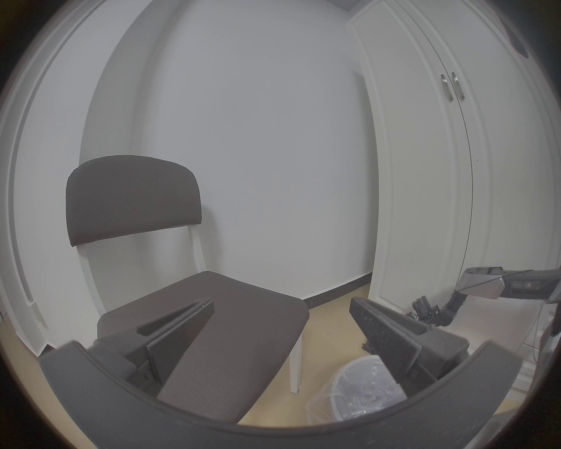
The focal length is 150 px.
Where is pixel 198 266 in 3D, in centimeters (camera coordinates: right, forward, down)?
(-27.8, 46.5, 13.7)

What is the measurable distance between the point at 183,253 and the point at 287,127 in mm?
719

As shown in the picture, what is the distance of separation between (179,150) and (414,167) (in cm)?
92.0

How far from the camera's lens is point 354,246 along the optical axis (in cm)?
89.7

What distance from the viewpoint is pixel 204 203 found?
1.844 ft

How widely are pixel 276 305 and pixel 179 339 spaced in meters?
0.27

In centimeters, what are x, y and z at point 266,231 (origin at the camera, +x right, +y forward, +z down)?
(-6.3, 67.4, 2.8)

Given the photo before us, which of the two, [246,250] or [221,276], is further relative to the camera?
[246,250]

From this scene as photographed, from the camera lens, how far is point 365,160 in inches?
32.59

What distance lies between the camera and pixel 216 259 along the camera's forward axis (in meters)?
0.61

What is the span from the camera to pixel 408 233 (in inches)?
19.80

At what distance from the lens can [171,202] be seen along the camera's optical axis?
37.3 centimetres

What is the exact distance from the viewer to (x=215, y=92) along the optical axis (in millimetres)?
485

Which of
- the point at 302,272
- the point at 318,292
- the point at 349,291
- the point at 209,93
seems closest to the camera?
the point at 209,93

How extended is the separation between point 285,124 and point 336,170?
1.159ft

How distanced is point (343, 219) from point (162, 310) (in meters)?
0.87

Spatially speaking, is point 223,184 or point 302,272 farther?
point 302,272

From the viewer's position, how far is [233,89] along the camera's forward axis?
51.0 cm

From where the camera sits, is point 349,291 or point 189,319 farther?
point 349,291

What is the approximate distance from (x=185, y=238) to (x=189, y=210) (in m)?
0.19

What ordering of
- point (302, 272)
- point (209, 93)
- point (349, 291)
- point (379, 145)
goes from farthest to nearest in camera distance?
point (349, 291)
point (302, 272)
point (379, 145)
point (209, 93)

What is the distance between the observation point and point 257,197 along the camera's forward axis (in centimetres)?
63.6

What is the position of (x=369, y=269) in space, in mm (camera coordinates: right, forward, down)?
(655, 1001, 321)
